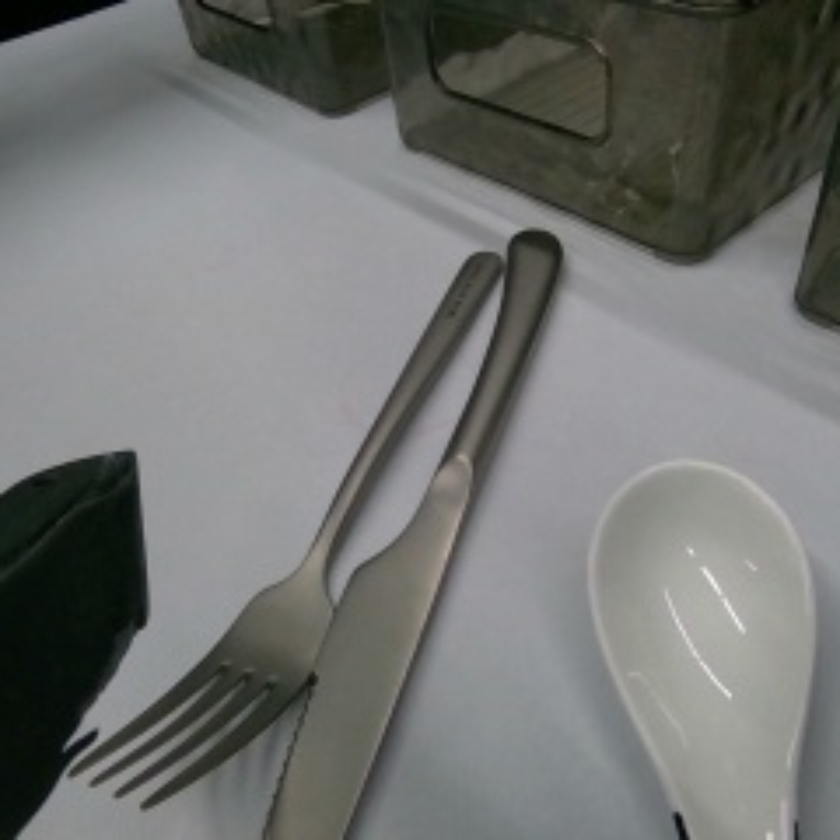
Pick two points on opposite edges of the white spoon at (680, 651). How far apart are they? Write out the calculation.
Actual size: about 3.7 cm
Opposite edges: (607, 651), (813, 651)
Apparent size = 813 - 607 = 206 px
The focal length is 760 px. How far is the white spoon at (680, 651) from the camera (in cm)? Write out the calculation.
Depth = focal length * actual size / apparent size = 760 * 3.7 / 206 = 13.7 cm
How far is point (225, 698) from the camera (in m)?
0.156
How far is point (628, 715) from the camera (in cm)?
14.4
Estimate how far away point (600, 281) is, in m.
0.239
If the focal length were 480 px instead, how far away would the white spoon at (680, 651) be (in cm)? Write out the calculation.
Depth = focal length * actual size / apparent size = 480 * 3.7 / 206 = 8.6 cm
